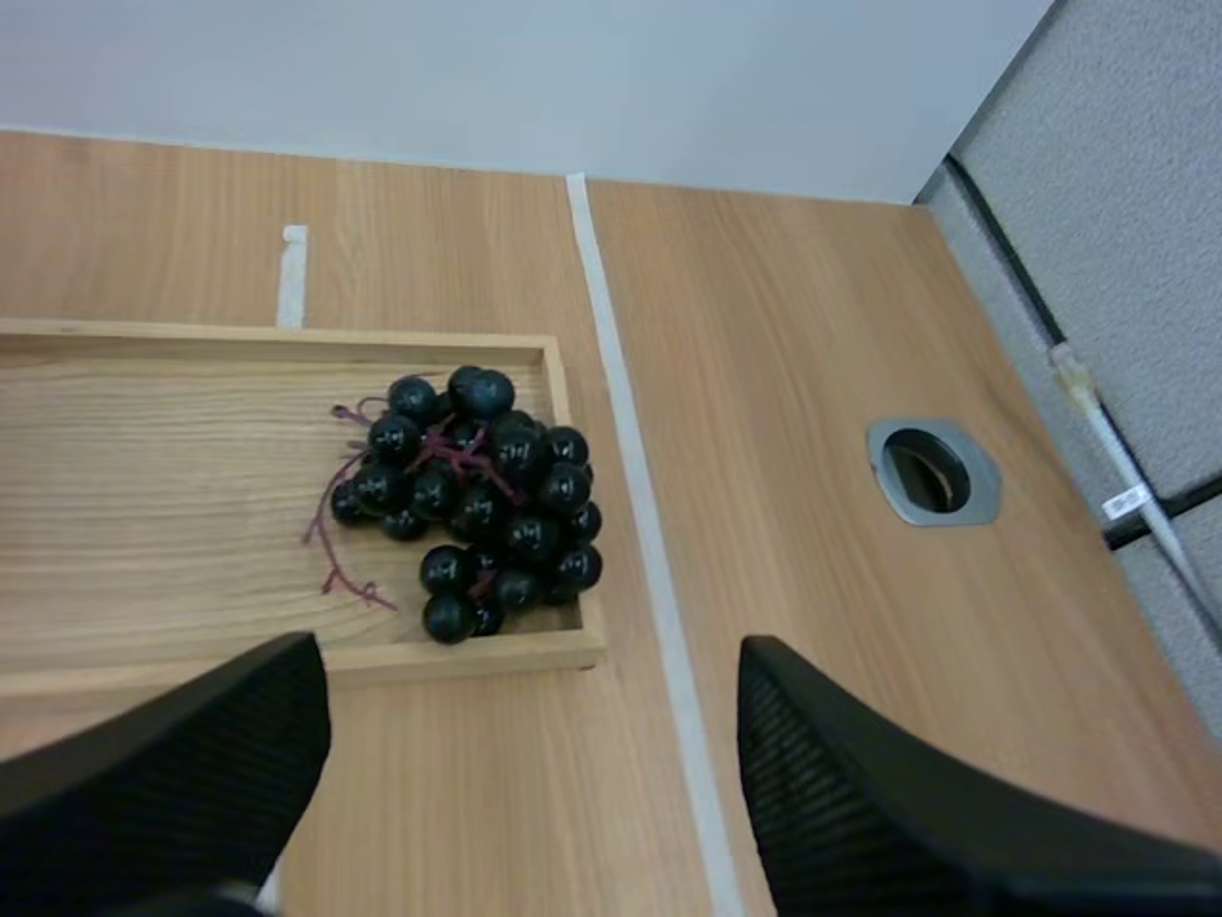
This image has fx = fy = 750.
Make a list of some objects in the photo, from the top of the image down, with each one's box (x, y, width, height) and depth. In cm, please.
- wooden tray: [0, 321, 605, 386], 30.5 cm
- black grape bunch: [304, 365, 299, 279], 29.4 cm

